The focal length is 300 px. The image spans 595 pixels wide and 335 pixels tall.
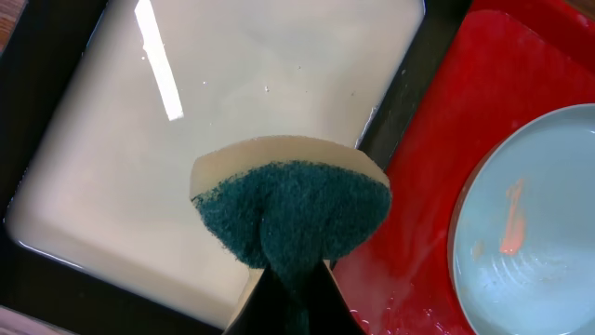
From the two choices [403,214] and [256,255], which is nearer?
[256,255]

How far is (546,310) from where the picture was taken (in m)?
0.220

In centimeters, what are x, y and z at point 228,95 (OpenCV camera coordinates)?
(-4.3, -4.5, 18.5)

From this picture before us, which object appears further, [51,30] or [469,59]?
[469,59]

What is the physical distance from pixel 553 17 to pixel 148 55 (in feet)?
0.836

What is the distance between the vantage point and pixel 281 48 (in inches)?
7.31

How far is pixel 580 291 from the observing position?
222 millimetres

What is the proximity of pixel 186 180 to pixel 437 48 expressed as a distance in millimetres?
165

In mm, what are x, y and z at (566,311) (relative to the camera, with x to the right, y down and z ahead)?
(199, 106, 222)

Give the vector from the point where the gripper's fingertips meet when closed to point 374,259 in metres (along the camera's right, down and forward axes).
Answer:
(0.053, 0.028, 0.111)

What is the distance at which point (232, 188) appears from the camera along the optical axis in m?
0.077

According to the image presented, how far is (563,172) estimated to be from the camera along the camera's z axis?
0.697 ft

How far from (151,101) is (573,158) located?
28.7cm

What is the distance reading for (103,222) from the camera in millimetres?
184

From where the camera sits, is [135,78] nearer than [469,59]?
Yes

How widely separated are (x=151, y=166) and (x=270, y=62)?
9.7 centimetres

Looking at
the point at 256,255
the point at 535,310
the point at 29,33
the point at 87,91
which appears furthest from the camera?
the point at 535,310

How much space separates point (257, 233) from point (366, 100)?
0.139 m

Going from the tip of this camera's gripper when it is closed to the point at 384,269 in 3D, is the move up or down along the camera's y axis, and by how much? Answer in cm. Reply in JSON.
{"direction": "down", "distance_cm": 3.6}

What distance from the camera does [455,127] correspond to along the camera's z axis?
203 mm

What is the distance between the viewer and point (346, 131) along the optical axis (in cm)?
19.4

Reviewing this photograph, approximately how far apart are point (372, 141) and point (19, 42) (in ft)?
0.606

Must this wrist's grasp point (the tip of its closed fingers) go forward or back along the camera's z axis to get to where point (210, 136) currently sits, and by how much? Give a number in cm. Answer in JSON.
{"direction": "forward", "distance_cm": 9.1}

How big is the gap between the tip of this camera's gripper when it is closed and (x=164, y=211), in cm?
12.4

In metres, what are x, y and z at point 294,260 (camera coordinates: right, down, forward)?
(-0.001, 0.024, 0.079)

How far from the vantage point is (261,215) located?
0.080 meters

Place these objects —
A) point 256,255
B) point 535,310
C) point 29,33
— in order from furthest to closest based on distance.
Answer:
point 535,310
point 29,33
point 256,255
